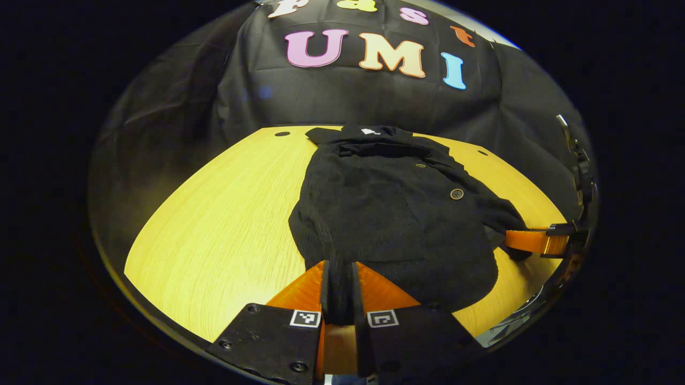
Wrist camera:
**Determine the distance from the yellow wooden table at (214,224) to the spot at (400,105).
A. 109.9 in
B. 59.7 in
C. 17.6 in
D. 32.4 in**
D.

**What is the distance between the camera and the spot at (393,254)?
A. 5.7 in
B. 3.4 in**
A.

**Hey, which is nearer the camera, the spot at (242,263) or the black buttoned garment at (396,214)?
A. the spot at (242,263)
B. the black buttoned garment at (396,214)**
A.

